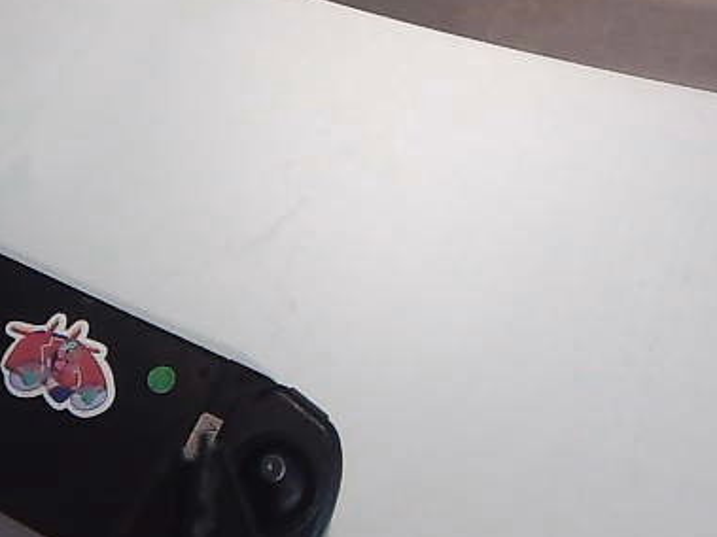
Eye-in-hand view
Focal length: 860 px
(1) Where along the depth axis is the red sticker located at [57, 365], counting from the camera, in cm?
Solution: 30.7
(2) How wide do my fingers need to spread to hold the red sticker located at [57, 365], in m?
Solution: 0.039
